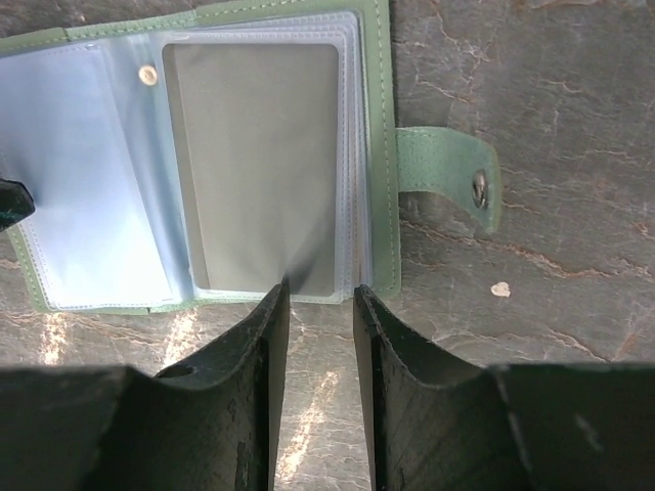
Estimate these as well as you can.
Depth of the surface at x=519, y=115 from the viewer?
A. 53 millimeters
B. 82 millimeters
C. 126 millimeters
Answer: C.
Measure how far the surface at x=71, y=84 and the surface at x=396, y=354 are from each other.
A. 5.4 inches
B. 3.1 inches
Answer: A.
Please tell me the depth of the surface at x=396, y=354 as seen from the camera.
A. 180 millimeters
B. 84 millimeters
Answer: B.
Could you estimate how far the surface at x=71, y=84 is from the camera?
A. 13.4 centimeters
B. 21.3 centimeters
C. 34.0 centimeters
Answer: A.
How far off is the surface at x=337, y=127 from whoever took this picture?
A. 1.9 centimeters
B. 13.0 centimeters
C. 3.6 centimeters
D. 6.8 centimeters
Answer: B.
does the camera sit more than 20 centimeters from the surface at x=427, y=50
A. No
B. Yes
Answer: A.
